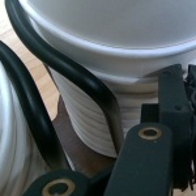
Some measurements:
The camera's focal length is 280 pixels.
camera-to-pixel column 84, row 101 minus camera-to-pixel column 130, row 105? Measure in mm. 22 millimeters
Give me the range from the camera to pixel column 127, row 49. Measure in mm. 82 millimeters
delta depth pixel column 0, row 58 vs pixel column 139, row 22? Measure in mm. 25 millimeters
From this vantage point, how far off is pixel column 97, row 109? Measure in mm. 120 millimeters
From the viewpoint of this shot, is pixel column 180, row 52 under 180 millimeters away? Yes
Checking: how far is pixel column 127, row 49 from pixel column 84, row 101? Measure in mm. 55 millimeters
